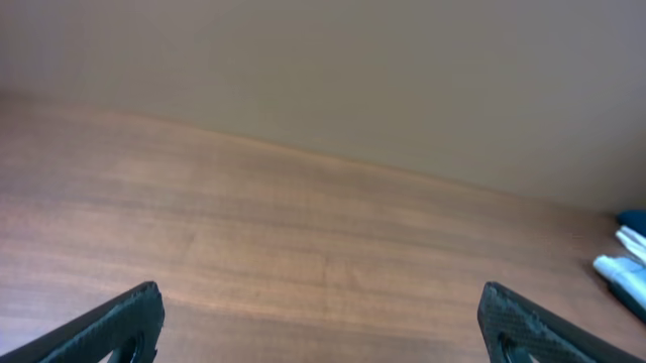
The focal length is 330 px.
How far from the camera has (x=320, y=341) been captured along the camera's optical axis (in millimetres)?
322

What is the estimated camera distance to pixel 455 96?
593mm

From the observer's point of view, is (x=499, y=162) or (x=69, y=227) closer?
(x=69, y=227)

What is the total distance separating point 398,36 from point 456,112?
0.606 feet

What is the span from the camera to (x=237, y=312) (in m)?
0.325

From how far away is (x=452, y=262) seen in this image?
478 millimetres

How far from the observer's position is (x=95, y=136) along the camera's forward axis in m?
0.508

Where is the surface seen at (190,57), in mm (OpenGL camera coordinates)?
(-222, 207, -540)

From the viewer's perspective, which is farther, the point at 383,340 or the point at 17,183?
the point at 17,183

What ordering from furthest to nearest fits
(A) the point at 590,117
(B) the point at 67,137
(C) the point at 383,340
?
(A) the point at 590,117 → (B) the point at 67,137 → (C) the point at 383,340

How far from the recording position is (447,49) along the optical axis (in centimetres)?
54.5

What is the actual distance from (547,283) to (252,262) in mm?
443

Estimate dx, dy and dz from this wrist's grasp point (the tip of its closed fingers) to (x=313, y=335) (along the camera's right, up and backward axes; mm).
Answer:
(-9, -118, -230)

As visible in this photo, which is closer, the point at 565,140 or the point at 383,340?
the point at 383,340

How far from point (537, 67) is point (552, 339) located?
25.31 inches

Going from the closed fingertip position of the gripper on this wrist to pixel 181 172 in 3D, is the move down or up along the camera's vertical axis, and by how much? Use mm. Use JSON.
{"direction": "up", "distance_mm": 48}

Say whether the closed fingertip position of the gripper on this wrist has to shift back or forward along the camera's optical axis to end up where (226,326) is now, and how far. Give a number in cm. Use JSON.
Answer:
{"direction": "forward", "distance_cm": 21.5}

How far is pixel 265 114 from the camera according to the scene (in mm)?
602

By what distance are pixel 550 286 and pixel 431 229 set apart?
19.1 centimetres

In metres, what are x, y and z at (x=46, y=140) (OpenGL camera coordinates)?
(-0.403, 0.061, -0.471)

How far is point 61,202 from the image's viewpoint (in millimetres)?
383

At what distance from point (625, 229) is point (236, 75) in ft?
2.758

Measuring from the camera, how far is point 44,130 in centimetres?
49.0

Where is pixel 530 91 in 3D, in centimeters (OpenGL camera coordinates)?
(37.7, 16.7, -59.3)

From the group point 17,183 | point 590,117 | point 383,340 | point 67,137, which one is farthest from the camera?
point 590,117

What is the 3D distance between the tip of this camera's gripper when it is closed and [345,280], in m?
0.313

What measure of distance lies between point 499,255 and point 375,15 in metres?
0.429
